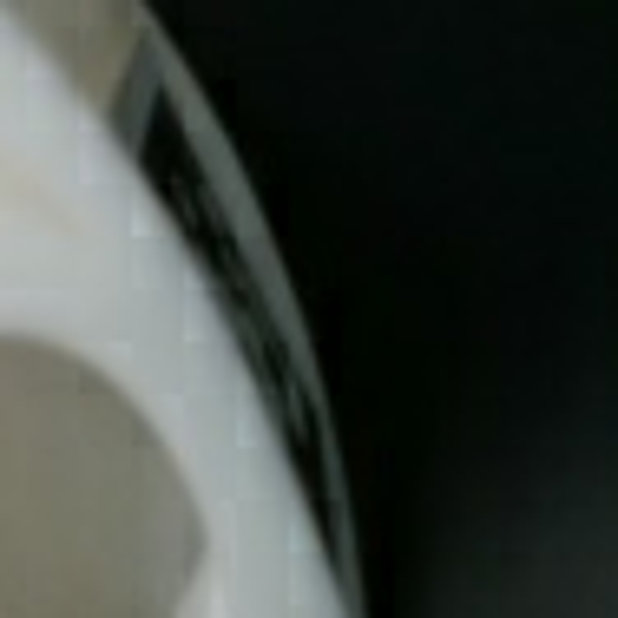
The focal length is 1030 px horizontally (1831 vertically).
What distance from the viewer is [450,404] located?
0.095 metres

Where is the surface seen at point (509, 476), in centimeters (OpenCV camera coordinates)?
(1.9, 0.9, 9.6)

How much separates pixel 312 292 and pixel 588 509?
0.029m

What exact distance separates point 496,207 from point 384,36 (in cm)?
1.3

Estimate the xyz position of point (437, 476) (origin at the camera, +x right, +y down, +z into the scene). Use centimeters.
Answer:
(1.2, 0.9, 9.5)

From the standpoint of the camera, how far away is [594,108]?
9.2 cm

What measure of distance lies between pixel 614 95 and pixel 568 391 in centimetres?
1.5

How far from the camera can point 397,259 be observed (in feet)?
0.302

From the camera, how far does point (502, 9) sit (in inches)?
3.53

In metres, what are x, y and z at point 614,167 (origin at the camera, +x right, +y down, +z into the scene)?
(0.027, -0.007, 0.093)

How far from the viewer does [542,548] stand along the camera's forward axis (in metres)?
0.098

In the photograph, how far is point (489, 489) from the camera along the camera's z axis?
3.79 inches

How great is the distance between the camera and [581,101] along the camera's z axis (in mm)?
91

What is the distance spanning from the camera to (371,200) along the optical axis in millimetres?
91

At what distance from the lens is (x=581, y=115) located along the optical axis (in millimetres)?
92
